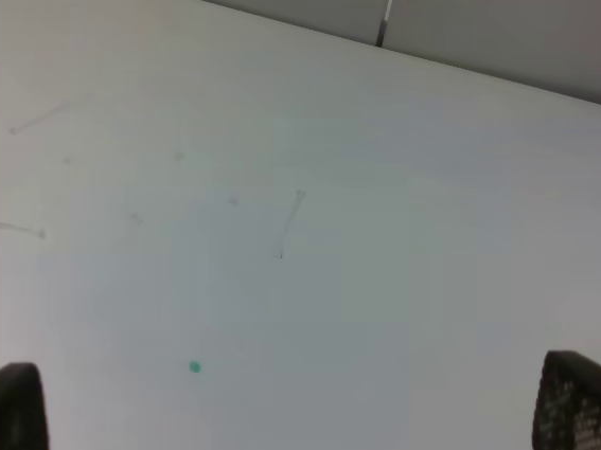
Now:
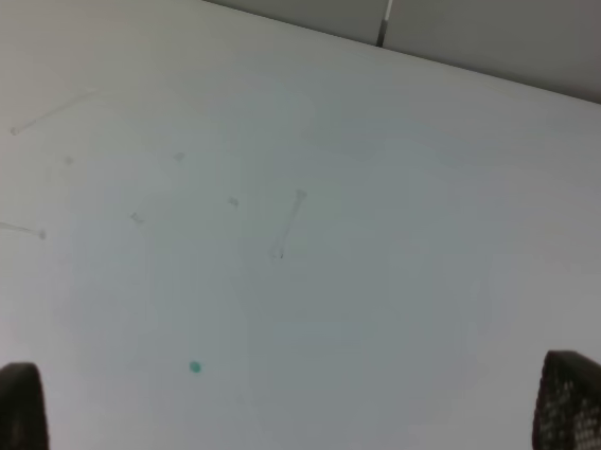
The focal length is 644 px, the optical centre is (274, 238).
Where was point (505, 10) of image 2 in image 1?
[505, 9]
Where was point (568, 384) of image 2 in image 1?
on the gripper
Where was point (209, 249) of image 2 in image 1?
[208, 249]
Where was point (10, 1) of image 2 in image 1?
[9, 1]
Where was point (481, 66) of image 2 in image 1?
[481, 66]
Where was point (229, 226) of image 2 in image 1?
[228, 225]
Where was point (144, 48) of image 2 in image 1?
[143, 48]
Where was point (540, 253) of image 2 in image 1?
[540, 253]
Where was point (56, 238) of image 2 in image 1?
[55, 238]
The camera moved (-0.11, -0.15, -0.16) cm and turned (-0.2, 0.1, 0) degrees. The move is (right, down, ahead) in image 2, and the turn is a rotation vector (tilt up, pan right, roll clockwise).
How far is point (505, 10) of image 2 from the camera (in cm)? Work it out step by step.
In image 1: (505, 9)
Lens distortion: small
With the camera's turn undone = (505, 9) rotated by (0.2, -0.1, 0) degrees = (504, 7)
Disparity in y = 7 - 10 = -3 px, too small to triangulate
Estimated depth ≈ 61.5 cm
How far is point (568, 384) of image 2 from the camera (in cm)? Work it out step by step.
In image 1: it moves with the camera, so can't triangulate
Estimated depth ≈ 10.5 cm
